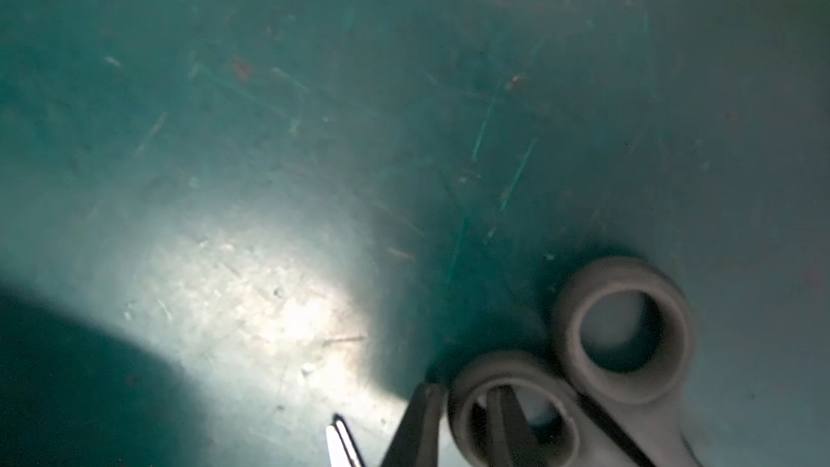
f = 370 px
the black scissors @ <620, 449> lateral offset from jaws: right: 1.8 in
